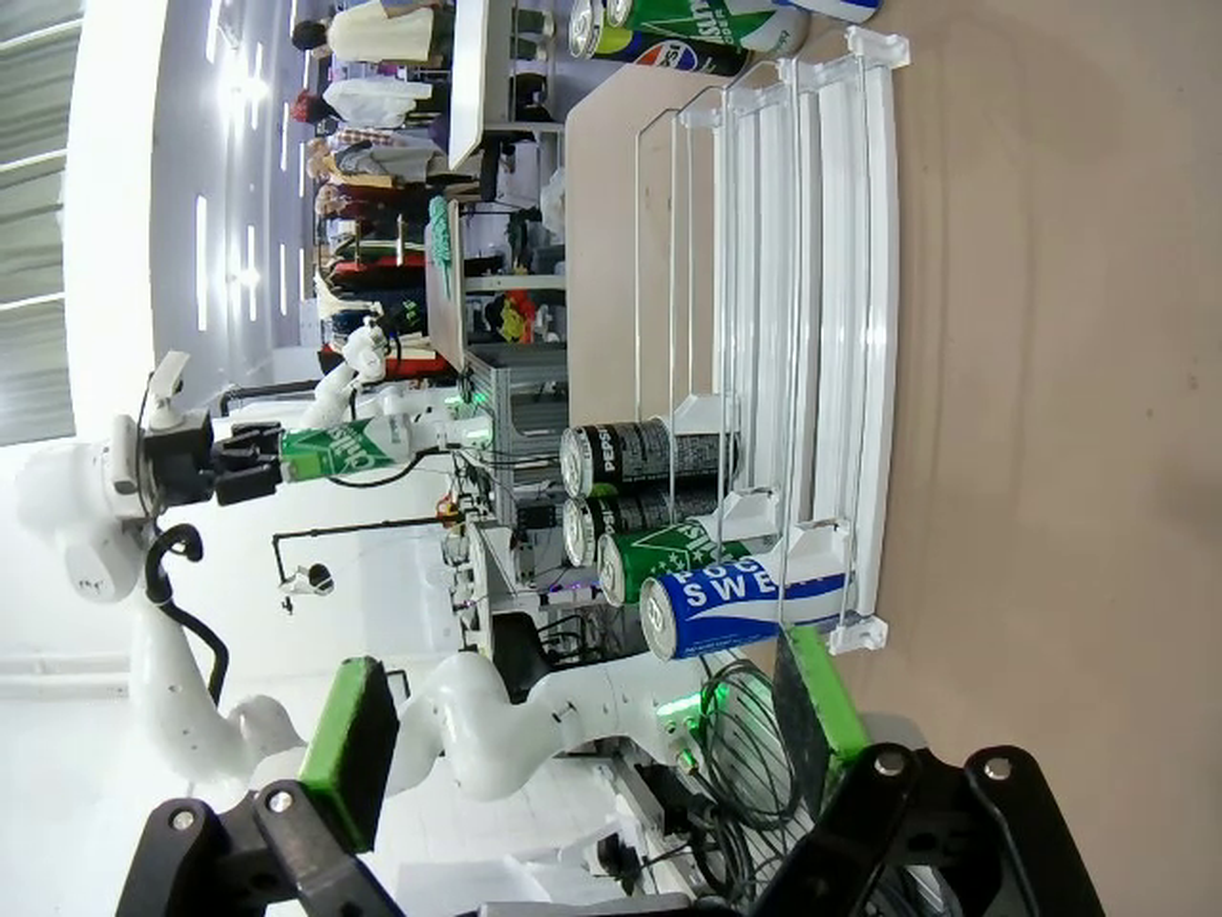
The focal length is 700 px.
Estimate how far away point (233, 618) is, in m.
3.687
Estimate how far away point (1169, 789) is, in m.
0.216
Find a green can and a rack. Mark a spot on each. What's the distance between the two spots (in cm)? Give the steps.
Green can: pixel (631, 558), depth ≈ 46.2 cm
Rack: pixel (787, 151), depth ≈ 44.6 cm
Difference across the image ≈ 30.5 cm
Depth difference = 46.2 - 44.6 = 1.6 cm
Straight-line distance = √(difference across the image² + depth difference²) = √(30.5² + 1.6²) = 30.5 cm
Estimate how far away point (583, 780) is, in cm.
356.1
